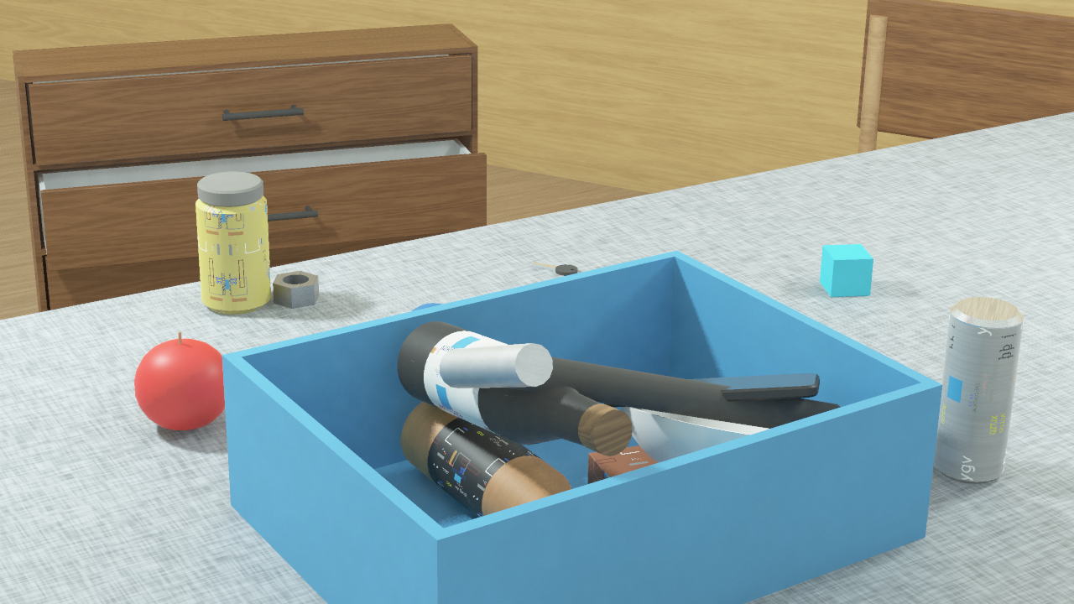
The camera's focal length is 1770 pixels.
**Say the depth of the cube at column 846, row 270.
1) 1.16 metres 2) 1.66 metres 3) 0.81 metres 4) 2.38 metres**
2)

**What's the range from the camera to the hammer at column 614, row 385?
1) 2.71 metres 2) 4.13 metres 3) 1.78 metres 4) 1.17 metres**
4)

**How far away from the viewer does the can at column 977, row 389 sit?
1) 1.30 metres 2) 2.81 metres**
1)

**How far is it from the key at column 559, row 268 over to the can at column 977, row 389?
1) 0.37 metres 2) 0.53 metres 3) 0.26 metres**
2)

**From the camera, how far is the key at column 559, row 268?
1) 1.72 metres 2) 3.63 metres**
1)

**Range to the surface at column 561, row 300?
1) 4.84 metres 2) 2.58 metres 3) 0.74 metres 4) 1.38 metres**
4)

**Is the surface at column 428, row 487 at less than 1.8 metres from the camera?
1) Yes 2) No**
1)

